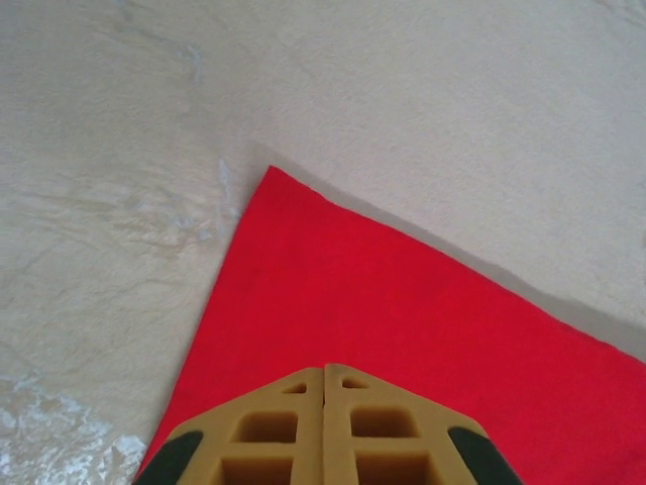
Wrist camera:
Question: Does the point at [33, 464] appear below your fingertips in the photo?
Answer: Yes.

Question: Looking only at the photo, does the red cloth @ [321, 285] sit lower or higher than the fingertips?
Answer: In the photo, the red cloth @ [321, 285] appears higher than the fingertips.

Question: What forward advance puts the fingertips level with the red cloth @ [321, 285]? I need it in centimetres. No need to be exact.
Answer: The red cloth @ [321, 285] is 8 centimetres ahead.

